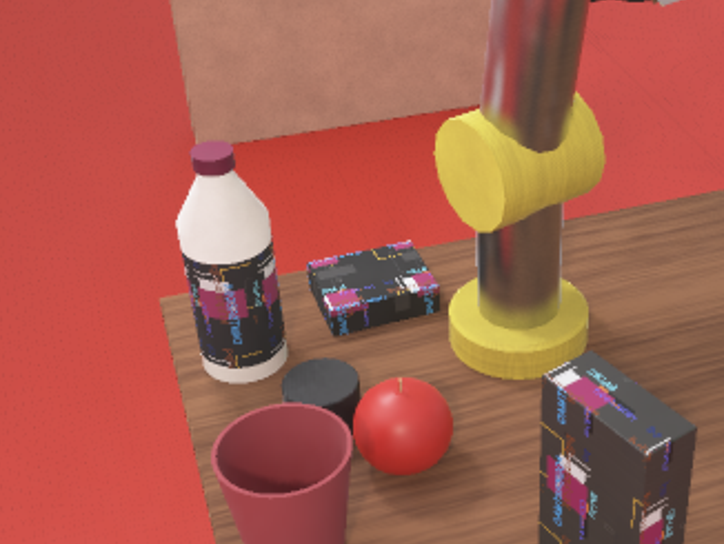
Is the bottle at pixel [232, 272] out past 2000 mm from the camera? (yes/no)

No.

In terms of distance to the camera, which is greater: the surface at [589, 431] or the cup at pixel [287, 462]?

The cup at pixel [287, 462].

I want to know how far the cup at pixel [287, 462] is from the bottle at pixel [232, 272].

About 167 mm.

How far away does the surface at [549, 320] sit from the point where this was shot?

About 966 mm.

